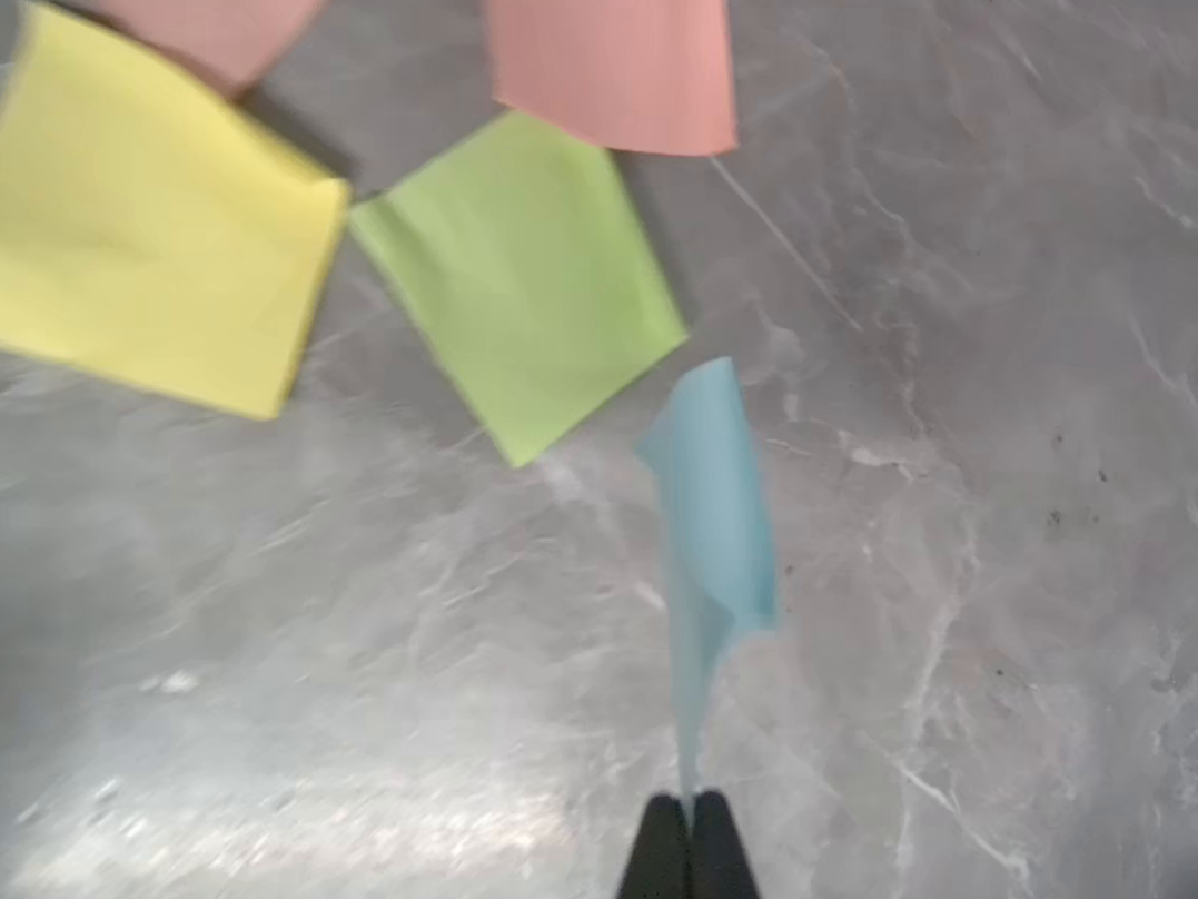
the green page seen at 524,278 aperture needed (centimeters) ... 6.5
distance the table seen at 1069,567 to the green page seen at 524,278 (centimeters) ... 19.4
